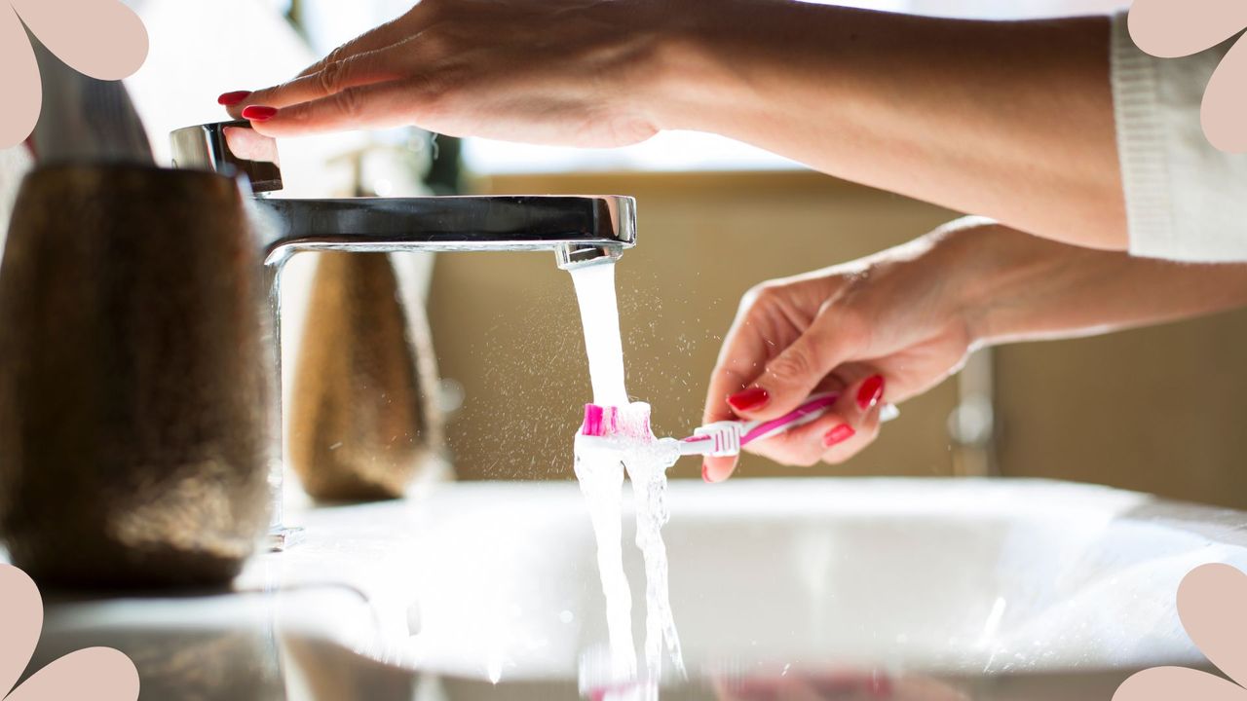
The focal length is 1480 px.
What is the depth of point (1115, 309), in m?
0.75
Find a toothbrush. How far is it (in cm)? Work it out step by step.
Position in the image: (717, 431)
Edges: (578, 437), (899, 414)
Size in pixels = √((899 − 578)² + (437 − 414)²) = 322 px
True size ≈ 13.6 cm
Distance from the camera = focal length × true size ÷ size in pixels = 1480 × 13.6 ÷ 322 = 62.5 cm
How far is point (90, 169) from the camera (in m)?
0.50
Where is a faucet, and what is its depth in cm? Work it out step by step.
Position in the image: (412, 214)
Edges: (176, 163), (632, 244)
Size in pixels = √((632 − 176)² + (244 − 163)²) = 463 px
True size ≈ 16.9 cm
Distance from the camera = focal length × true size ÷ size in pixels = 1480 × 16.9 ÷ 463 = 54.0 cm
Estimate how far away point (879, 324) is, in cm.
72.5
